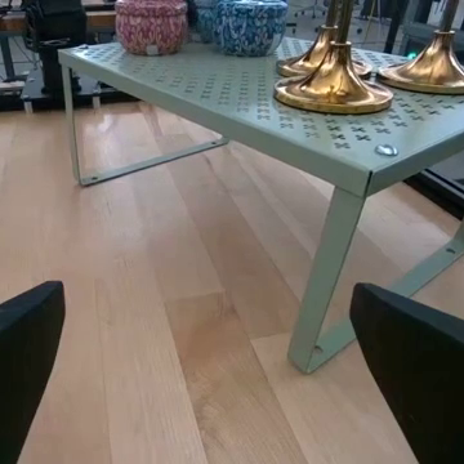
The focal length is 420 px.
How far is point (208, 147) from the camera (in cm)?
53.3
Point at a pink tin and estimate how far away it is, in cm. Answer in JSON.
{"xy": [151, 19], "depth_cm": 34.8}
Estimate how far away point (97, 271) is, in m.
0.329
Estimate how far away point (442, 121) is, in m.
0.215
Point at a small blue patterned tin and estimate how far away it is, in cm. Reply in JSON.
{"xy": [250, 19], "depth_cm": 34.3}
